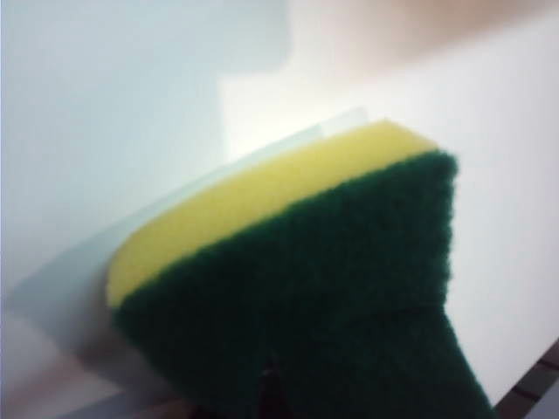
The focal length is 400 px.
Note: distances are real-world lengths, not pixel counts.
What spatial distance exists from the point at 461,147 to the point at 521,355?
0.09 metres

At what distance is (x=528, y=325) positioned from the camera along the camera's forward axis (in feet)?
0.50

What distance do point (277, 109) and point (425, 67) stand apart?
0.04 metres

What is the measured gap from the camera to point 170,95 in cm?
7.5

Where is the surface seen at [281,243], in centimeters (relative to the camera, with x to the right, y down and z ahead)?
(-0.1, 0.6, 6.7)

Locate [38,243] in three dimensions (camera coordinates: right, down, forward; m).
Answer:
(-0.044, 0.006, 0.070)

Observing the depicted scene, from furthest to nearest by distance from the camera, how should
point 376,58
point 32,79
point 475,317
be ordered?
point 475,317
point 376,58
point 32,79

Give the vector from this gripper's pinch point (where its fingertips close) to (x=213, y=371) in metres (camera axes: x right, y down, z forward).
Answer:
(-0.004, -0.010, -0.025)

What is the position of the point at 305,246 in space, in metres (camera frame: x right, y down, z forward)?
(0.003, 0.006, 0.069)

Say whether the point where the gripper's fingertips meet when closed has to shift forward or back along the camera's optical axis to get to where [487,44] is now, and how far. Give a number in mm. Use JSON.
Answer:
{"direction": "forward", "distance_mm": 18}

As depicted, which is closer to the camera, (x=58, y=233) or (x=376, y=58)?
(x=58, y=233)

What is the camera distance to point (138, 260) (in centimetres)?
6.6

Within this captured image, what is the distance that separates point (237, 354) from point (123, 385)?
0.03 m

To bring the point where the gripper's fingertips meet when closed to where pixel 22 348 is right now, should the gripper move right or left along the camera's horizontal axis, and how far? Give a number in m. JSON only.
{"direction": "left", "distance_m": 0.039}

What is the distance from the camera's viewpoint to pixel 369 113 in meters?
0.10

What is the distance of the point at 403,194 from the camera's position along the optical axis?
0.07m

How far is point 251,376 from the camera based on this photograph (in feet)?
0.24

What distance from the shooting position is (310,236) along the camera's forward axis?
0.226ft

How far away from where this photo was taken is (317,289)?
0.238 ft

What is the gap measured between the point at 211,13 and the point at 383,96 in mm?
46

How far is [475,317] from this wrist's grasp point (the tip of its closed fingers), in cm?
8.4

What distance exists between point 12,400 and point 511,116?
146 mm

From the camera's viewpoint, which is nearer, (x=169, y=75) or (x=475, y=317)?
(x=169, y=75)

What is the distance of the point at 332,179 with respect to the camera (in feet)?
0.23

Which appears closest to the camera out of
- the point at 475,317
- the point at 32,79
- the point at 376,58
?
the point at 32,79

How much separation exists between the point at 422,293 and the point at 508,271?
7.3 cm
